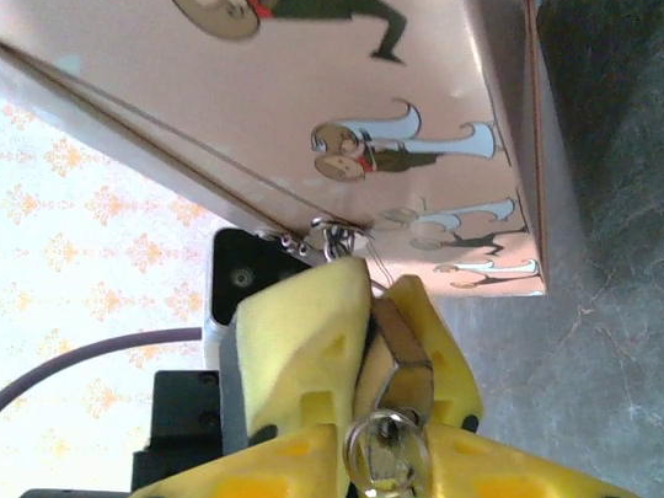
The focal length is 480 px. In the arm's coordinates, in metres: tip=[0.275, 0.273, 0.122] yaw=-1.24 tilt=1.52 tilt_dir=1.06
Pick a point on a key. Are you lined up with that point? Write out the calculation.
Key: pixel (395, 448)
Spot straight below the gripper: (382, 446)
Gap right in the picture ≈ -0.005 m, ignoring height (the point only appears right of the landing spot because of the viewpoint)
Gap up in the picture ≈ 0.000 m
Picture right, in the arm's axes = (cos(yaw), sin(yaw)) = (cos(-1.24), sin(-1.24)) = (0.325, -0.946)
Picture up, in the arm's axes = (-sin(yaw), cos(yaw)) = (0.946, 0.325)
Move = gap right × picture right + gap up × picture up = -0.005 × (0.325, -0.946) + 0.000 × (0.946, 0.325) = (-0.002, 0.005) m
Target = tip + move = (0.275, 0.273) + (-0.002, 0.005) = (0.273, 0.278) m
Distance to move = √((-0.002)² + 0.005²) = 0.005 m
Lined up (within 0.02 m)? 0.005 < 0.02, so yes
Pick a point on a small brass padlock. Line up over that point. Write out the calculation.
Small brass padlock: pixel (402, 341)
Spot straight below the gripper: (382, 446)
Gap right in the picture ≈ 0.007 m
Gap up in the picture ≈ 0.020 m
Picture right, in the arm's axes = (cos(yaw), sin(yaw)) = (cos(-1.24), sin(-1.24)) = (0.325, -0.946)
Picture up, in the arm's axes = (-sin(yaw), cos(yaw)) = (0.946, 0.325)
Move = gap right × picture right + gap up × picture up = 0.007 × (0.325, -0.946) + 0.020 × (0.946, 0.325) = (0.021, 0.000) m
Target = tip + move = (0.275, 0.273) + (0.021, 0.000) = (0.296, 0.273) m
Distance to move = √(0.021² + 0.000²) = 0.021 m
Lined up already (within 0.02 m)? 0.021 ≥ 0.02, so no
